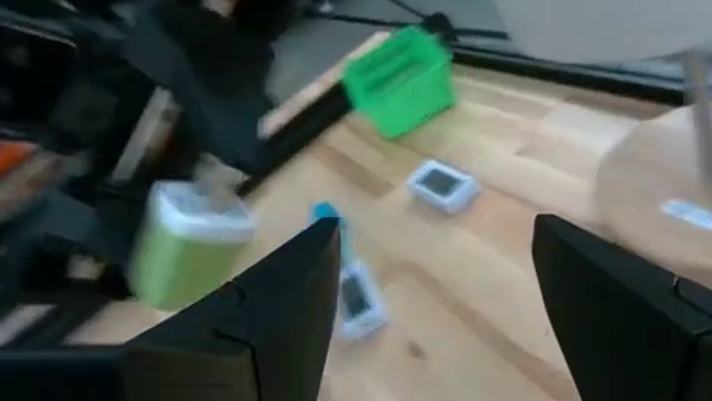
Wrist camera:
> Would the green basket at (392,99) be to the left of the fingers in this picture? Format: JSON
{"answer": true}
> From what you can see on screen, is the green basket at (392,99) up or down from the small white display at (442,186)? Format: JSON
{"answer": "up"}
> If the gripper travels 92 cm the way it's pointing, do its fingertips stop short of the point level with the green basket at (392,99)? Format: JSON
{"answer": false}
